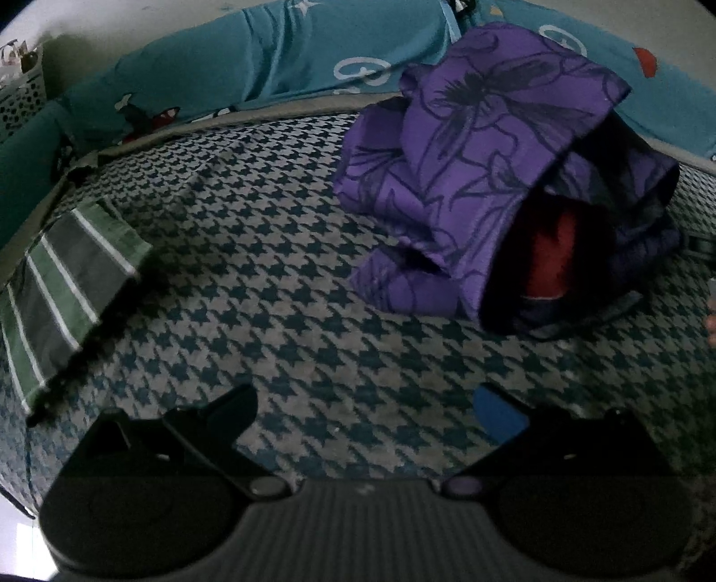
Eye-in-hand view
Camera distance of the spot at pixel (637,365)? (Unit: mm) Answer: 163 millimetres
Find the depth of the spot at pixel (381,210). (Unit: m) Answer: 0.207 metres
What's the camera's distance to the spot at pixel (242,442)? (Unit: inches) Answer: 6.3 inches
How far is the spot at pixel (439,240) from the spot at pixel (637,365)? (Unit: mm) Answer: 163 millimetres
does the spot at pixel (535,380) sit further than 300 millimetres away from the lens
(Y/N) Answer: N
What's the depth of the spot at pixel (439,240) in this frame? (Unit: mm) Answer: 145 millimetres
